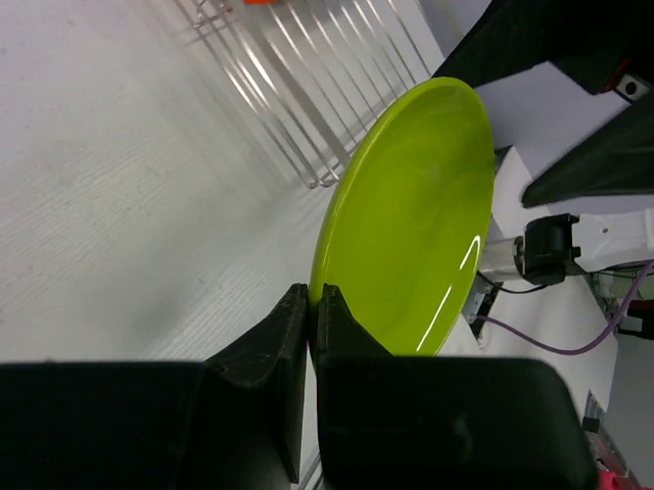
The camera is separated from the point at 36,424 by 3.1 centimetres.
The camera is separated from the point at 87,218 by 30.9 centimetres.
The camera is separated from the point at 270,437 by 6.4 centimetres.
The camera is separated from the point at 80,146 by 31.2 centimetres.
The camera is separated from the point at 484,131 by 19.0 centimetres.
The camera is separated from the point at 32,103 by 29.6 centimetres.
